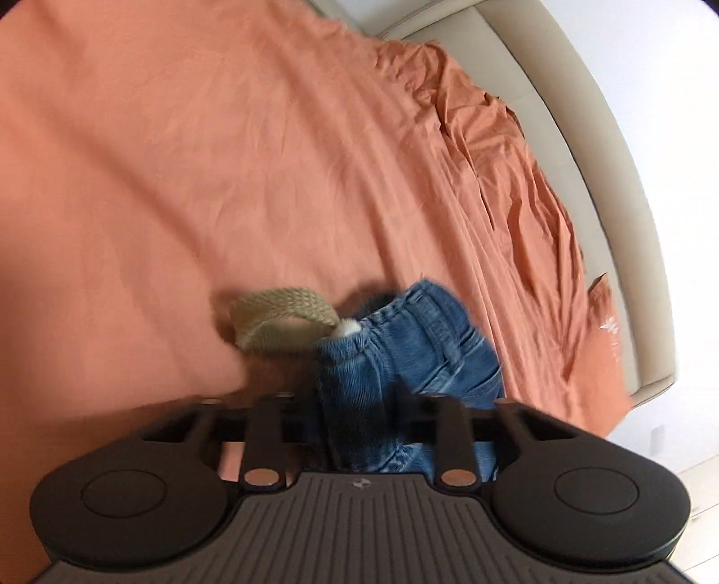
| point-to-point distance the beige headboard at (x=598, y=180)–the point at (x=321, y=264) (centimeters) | 122.0 |
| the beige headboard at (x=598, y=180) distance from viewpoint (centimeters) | 92.9 |
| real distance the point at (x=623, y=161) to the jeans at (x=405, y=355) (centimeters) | 128.1 |
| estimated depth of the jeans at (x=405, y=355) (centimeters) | 14.5 |
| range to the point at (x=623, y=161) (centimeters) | 85.4 |
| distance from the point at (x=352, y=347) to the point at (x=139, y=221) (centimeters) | 9.7 |
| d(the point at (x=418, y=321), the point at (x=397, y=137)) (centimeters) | 24.0 |
